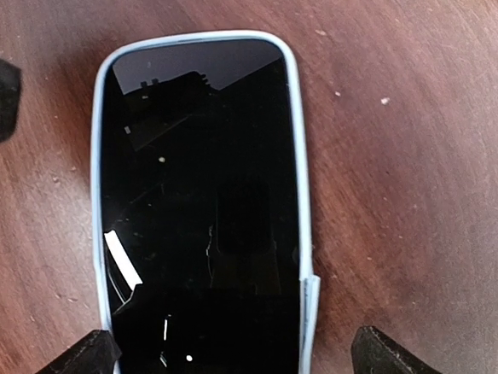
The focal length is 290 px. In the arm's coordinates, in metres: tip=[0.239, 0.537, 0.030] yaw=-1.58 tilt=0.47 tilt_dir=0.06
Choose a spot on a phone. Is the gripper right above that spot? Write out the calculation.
Phone: at (209, 286)
Where the gripper would land: (234, 344)
Error right in the picture ≈ -0.008 m
Error up in the picture ≈ 0.023 m
Picture right, in the arm's axes = (cos(yaw), sin(yaw)) = (cos(-1.58), sin(-1.58)) = (-0.009, -1.000)
Picture up, in the arm's axes = (-sin(yaw), cos(yaw)) = (1.000, -0.009)
Move = error right × picture right + error up × picture up = -0.008 × (-0.009, -1.000) + 0.023 × (1.000, -0.009) = (0.023, 0.008) m
Goal = tip + move = (0.239, 0.537) + (0.023, 0.008) = (0.262, 0.545) m
Distance to move = √(0.023² + 0.008²) = 0.024 m
Lined up (within 0.02 m)? 0.024 ≥ 0.02, so no
